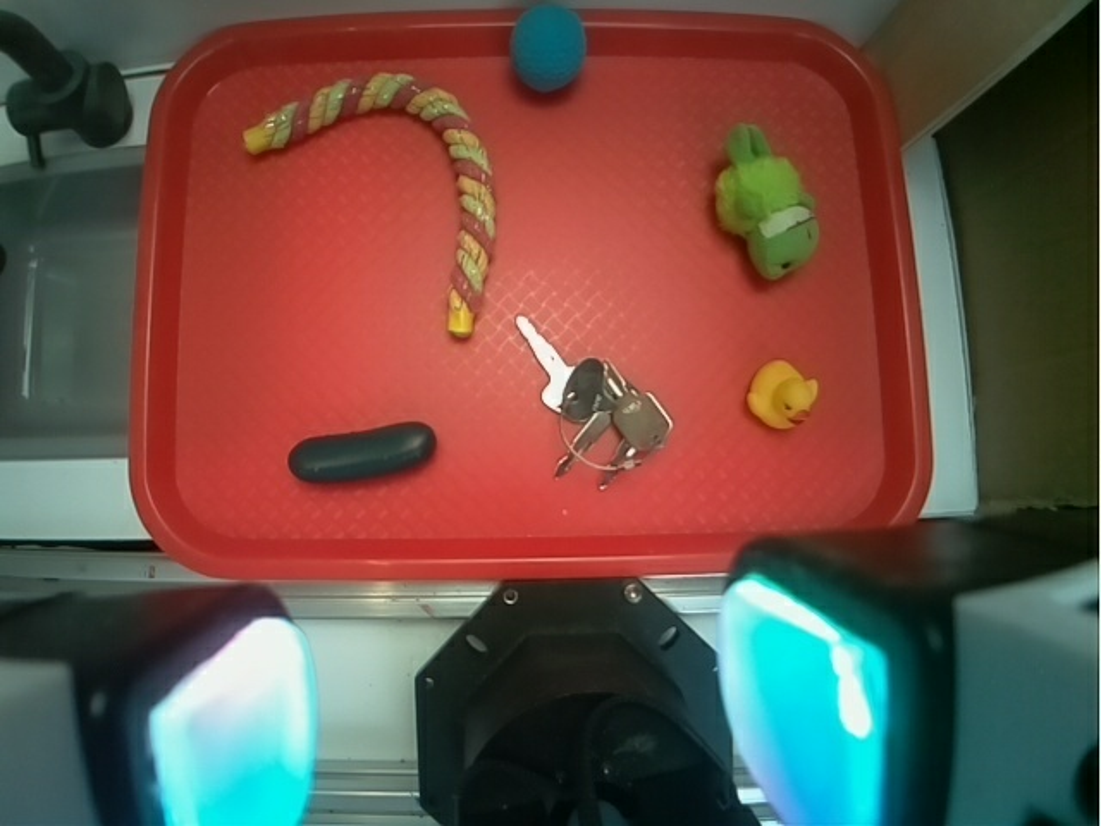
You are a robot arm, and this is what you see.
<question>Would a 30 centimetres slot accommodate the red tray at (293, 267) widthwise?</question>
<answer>yep</answer>
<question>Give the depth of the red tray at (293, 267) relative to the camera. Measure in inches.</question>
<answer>11.3 inches</answer>
